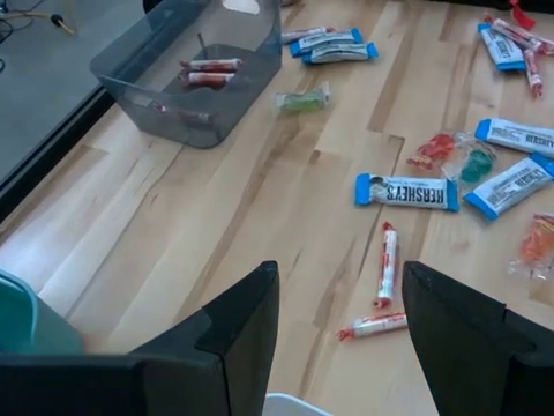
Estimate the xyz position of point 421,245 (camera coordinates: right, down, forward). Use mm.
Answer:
(126, 33, 315)

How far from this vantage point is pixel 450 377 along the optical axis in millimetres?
74

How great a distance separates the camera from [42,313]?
25.3cm

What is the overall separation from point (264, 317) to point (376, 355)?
221 mm

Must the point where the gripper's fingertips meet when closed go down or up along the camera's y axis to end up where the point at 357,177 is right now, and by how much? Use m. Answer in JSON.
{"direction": "up", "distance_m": 0.050}

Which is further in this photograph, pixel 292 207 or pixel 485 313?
pixel 292 207

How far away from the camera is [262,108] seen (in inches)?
17.53

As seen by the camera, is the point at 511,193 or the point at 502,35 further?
the point at 502,35

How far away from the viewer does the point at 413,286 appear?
0.094 m

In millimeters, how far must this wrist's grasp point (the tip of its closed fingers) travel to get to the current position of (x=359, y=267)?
214

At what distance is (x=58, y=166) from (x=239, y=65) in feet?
0.793

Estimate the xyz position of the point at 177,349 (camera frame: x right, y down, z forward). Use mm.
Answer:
(-16, 22, 60)

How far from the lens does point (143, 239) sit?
36.5cm

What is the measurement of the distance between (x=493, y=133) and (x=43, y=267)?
456 mm

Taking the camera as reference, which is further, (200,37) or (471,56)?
(200,37)

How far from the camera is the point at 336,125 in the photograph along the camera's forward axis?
411mm

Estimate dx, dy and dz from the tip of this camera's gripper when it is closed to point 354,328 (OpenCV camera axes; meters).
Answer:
(0.040, 0.071, 0.169)

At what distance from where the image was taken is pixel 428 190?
0.334 meters

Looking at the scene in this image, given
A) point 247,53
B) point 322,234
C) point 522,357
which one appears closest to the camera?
point 522,357

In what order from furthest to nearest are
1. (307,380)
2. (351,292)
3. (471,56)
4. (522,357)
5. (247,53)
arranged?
(247,53), (471,56), (351,292), (307,380), (522,357)

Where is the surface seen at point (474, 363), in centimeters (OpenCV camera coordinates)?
(3.6, 2.9, 6.5)

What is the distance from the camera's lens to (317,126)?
0.416 metres

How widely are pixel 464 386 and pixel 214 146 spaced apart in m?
0.379

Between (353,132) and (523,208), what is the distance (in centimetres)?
18.2

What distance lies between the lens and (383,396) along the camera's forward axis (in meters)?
0.256

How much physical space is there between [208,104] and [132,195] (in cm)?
12.3

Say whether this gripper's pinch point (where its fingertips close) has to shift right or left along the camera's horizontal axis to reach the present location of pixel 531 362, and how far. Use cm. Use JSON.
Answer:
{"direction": "right", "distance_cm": 1.9}
